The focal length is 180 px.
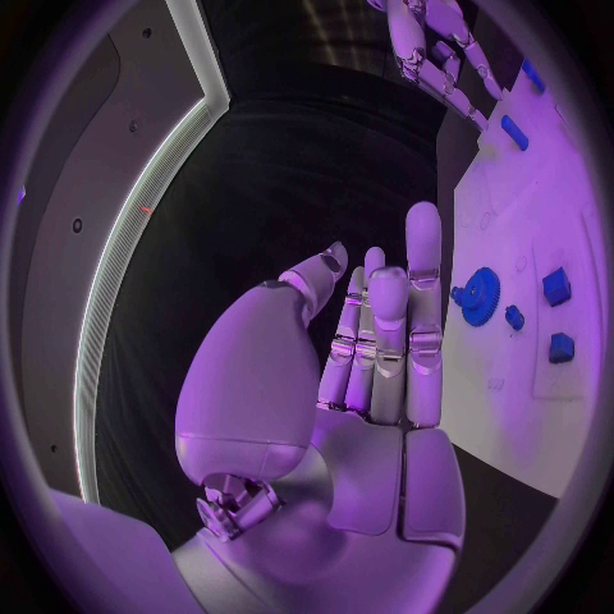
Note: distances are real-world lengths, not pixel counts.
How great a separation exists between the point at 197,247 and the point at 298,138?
0.767 m

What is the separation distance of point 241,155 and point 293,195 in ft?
1.719

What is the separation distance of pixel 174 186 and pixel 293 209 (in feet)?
3.492

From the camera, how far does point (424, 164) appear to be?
72.3cm

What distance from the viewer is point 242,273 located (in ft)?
2.294

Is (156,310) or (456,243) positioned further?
(156,310)

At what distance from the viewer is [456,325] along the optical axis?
199mm

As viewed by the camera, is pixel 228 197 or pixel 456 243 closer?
pixel 456 243

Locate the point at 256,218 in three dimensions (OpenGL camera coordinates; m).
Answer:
(-0.249, 0.335, -0.753)

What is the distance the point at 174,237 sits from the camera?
0.821 m

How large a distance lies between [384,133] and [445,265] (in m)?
0.966

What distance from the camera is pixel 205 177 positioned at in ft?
2.983

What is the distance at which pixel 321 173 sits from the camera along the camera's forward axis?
0.768 meters

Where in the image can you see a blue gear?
[481, 298]

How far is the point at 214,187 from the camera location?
0.860 m

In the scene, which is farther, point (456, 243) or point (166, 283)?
point (166, 283)

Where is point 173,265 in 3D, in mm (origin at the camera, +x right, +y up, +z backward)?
(-752, 185, -774)

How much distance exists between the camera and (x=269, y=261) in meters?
0.695
